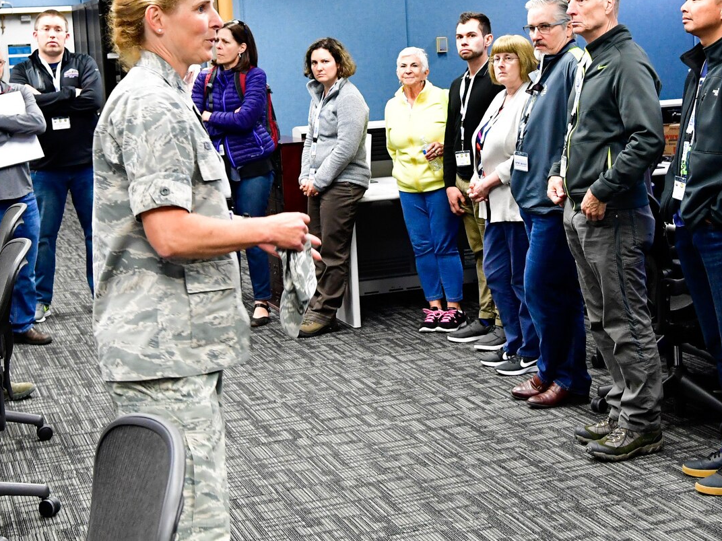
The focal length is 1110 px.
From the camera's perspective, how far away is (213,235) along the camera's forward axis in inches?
76.4

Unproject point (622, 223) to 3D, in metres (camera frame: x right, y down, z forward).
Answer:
(0.83, -0.15, 3.47)

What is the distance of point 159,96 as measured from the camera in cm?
195

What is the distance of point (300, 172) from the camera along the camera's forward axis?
19.4ft

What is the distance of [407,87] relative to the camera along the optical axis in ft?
17.6

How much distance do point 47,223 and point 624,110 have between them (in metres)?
3.51

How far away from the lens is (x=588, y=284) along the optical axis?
12.0ft

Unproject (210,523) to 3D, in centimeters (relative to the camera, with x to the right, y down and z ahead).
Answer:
(-28, 47, 206)

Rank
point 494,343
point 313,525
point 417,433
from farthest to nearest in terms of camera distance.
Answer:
point 494,343 → point 417,433 → point 313,525

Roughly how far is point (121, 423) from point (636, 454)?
242 centimetres

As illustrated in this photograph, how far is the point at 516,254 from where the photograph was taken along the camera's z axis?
4.45 metres

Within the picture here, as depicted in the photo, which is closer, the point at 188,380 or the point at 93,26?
the point at 188,380

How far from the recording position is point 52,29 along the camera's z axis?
5752mm

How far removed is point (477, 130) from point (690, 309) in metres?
1.27

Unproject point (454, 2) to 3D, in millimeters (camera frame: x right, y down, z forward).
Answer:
(694, -1984, 8093)

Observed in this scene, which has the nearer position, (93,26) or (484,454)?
(484,454)

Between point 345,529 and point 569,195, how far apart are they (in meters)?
1.29

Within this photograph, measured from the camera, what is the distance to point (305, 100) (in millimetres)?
8046

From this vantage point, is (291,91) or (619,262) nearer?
(619,262)

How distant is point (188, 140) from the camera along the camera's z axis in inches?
77.1

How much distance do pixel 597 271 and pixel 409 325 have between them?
7.54ft

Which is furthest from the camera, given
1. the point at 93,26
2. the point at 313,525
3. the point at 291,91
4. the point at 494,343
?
the point at 93,26

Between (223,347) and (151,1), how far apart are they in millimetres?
639
